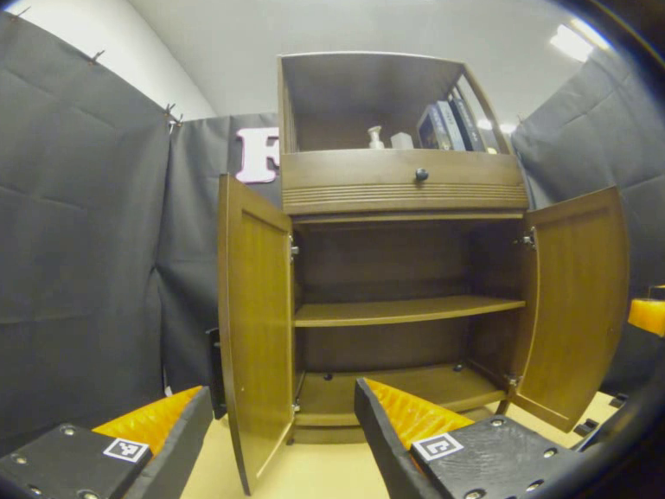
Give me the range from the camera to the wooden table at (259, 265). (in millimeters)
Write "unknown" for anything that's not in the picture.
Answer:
unknown
How far from the camera would you say point (356, 364) is (millimeters)?
Answer:
It's about 947 millimeters away.
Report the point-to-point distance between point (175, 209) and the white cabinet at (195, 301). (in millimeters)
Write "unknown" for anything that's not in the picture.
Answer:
unknown
Can the camera see the shoe cabinet right now?
Answer:
Yep
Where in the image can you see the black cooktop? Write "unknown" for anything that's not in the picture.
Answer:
unknown
Point (174, 216) or point (489, 239), which one's closer?
Answer:
Closer: point (489, 239)
